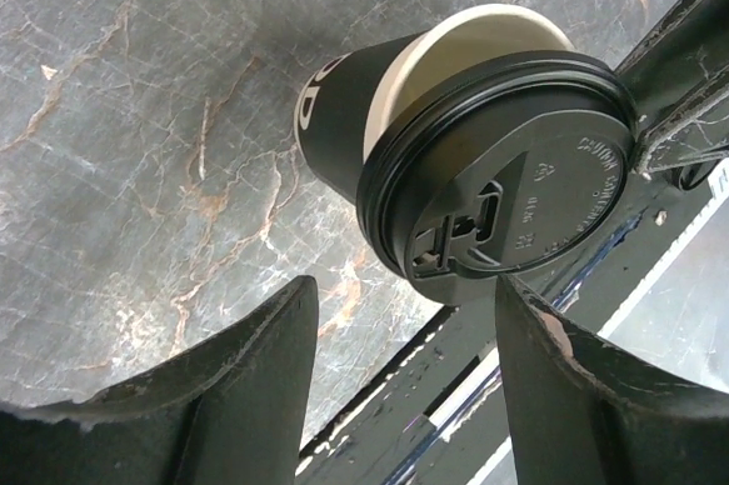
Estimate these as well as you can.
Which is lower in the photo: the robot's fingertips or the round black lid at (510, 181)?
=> The robot's fingertips are lower in the photo.
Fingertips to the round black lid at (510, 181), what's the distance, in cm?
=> Around 4.1 centimetres to the round black lid at (510, 181).
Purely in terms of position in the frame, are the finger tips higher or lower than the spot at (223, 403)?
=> In the frame, the finger tips appear higher than the spot at (223, 403).
